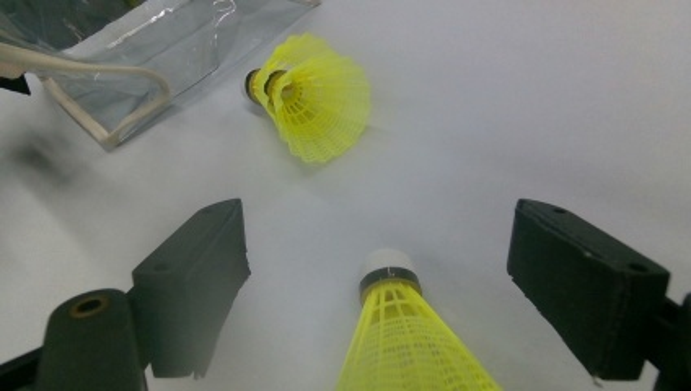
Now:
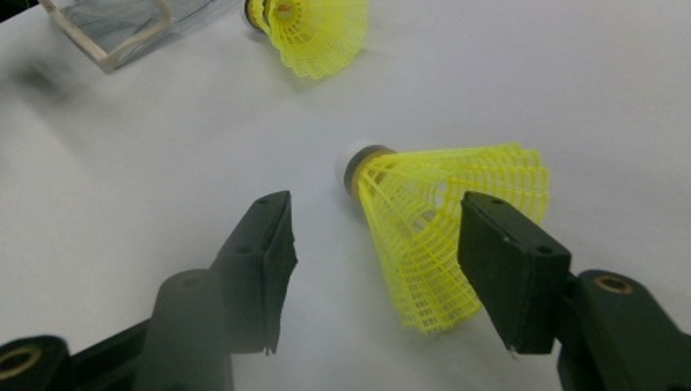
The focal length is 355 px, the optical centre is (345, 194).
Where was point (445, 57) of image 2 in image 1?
[450, 135]
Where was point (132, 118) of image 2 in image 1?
[138, 204]
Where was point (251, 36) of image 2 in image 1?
[252, 109]
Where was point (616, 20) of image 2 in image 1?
[613, 94]
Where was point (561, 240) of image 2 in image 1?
hidden
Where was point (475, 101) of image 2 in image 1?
[485, 186]
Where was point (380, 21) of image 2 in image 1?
[380, 93]
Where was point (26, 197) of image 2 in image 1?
[34, 299]
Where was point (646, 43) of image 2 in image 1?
[644, 120]
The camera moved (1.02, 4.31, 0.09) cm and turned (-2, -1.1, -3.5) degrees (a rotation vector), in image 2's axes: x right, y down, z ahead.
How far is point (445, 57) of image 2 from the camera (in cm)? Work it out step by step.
Match in image 1: (450, 135)
Lens distortion: small
Corrected for the turn = (450, 135) rotated by (2, 1.1, 3.5) degrees = (462, 129)
Shift in y = 129 - 57 = 72 px
Pixels from centre = 129 - 194 = -65 px
Depth = (focal length * move down - pixels from centre * move ahead) / shift = (355 * 4.31 - (-65) * 0.09) / 72 = (1530.05 - (-5.85)) / 72 = 1535.9 / 72 = 21.3 cm
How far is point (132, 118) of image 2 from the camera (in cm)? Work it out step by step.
Match in image 1: (138, 204)
Lens distortion: small
Corrected for the turn = (138, 204) rotated by (2, 1.1, 3.5) degrees = (147, 179)
Shift in y = 179 - 118 = 61 px
Pixels from centre = 179 - 194 = -15 px
Depth = (focal length * move down - pixels from centre * move ahead) / shift = (355 * 4.31 - (-15) * 0.09) / 61 = (1530.05 - (-1.35)) / 61 = 1531.4 / 61 = 25.1 cm
